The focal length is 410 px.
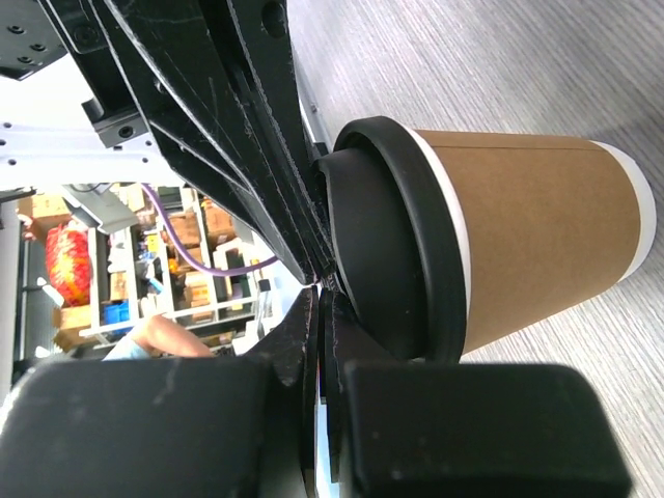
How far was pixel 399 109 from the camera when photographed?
0.937 ft

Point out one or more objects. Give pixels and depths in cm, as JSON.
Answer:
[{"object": "lid", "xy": [394, 239], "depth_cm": 10.4}]

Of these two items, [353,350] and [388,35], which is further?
[388,35]

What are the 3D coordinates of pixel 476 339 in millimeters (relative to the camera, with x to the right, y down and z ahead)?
(41, 26, 115)

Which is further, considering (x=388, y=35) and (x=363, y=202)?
(x=388, y=35)

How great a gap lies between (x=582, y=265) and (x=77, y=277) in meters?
4.002

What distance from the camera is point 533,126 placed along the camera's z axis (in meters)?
0.180

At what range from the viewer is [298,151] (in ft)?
0.413

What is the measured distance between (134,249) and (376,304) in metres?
4.066

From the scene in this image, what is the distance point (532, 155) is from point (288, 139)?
0.074 metres

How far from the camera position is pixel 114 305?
3.463 metres

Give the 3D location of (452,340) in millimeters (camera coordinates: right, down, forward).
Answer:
(31, 24, 106)

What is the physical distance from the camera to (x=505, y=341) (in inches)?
8.77

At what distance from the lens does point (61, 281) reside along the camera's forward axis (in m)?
3.356

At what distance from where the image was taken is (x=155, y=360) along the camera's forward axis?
35 millimetres

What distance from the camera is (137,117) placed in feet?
0.504

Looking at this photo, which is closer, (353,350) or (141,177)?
(353,350)

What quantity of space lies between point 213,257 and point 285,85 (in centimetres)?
388.7
